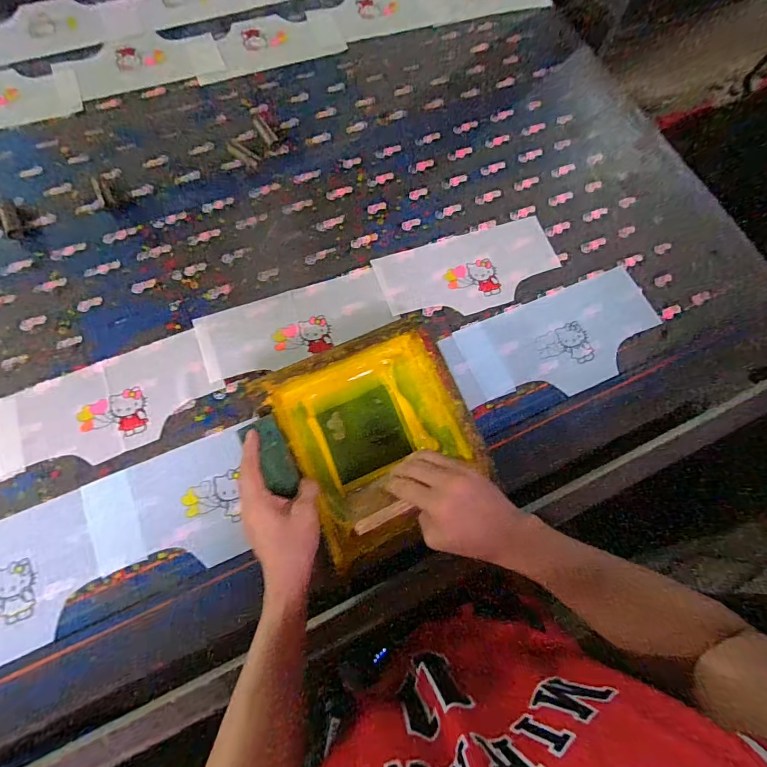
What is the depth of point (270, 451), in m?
0.41
